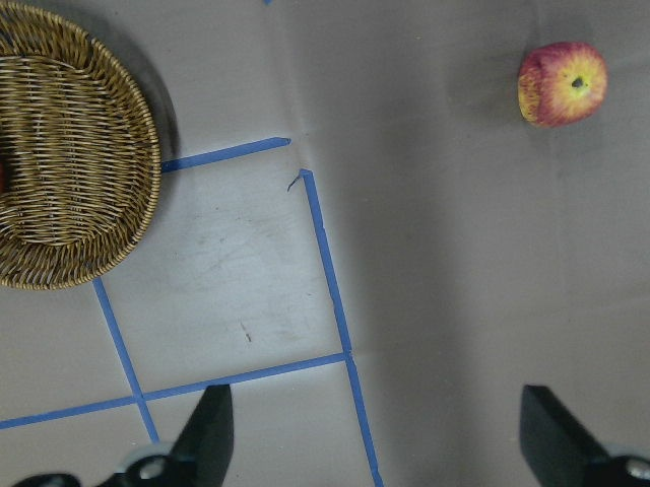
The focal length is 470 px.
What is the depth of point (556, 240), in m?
0.474
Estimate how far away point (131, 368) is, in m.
0.499
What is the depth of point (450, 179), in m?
0.458
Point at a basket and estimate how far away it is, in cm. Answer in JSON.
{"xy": [92, 152], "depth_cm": 43.8}
